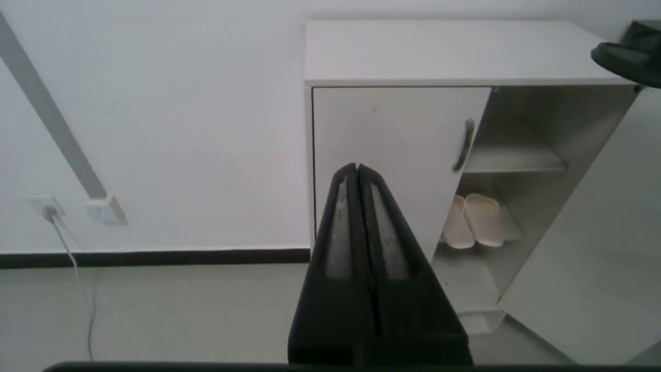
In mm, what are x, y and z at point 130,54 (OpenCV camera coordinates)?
(-343, -238, 579)

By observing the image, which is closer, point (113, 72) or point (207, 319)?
point (113, 72)

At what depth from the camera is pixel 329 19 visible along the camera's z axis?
0.556 metres

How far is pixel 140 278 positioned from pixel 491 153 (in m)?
0.933

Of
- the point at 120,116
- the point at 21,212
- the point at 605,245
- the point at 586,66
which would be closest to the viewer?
the point at 586,66

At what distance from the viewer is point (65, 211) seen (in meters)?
0.818

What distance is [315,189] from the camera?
0.470 m

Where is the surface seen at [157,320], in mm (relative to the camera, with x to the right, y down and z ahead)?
(-439, 332, 859)

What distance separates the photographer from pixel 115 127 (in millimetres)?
672

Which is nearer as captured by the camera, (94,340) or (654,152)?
(654,152)

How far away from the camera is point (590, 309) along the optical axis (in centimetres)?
60.3

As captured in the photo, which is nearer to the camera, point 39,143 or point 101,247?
point 39,143

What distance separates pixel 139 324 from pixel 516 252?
0.913m

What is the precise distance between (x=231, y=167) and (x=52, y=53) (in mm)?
365

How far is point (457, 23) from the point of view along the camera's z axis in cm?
54.0

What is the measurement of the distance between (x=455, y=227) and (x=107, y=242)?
0.877m

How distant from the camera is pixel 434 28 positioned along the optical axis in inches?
20.01

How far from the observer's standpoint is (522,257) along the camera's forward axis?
683 mm

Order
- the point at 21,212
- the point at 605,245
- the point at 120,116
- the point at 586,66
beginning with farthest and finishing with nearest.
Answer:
the point at 21,212
the point at 120,116
the point at 605,245
the point at 586,66

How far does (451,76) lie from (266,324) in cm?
73.2

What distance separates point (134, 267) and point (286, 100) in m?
0.689

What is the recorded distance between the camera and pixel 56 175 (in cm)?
74.6

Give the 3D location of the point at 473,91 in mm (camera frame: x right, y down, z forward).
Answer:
(168, -116, 389)
